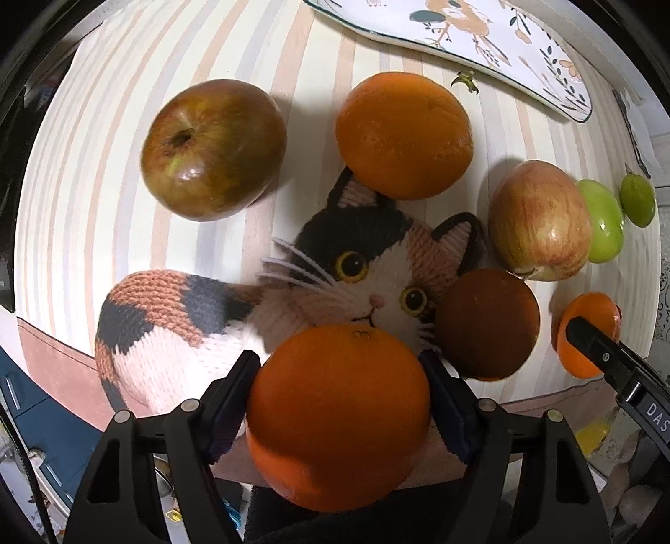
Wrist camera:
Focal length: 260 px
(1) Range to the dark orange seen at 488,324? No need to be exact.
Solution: 9 cm
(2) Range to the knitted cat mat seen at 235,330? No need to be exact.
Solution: 13 cm
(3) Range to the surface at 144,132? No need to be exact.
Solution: 12 cm
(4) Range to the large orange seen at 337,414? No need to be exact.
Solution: 7 cm
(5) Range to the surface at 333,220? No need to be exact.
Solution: 13 cm
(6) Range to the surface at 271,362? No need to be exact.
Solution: 9 cm
